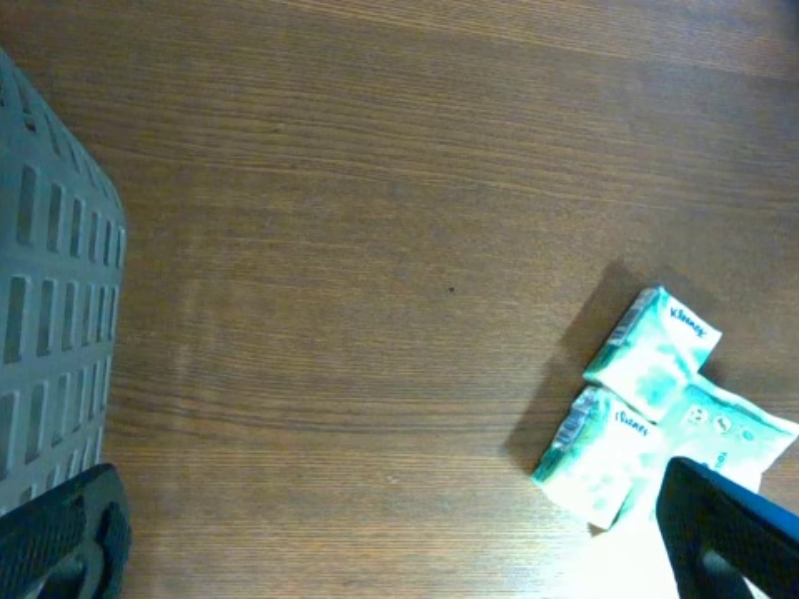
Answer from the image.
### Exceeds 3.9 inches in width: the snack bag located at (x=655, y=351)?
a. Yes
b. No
b

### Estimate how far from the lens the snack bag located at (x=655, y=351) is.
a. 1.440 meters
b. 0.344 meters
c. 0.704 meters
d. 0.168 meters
b

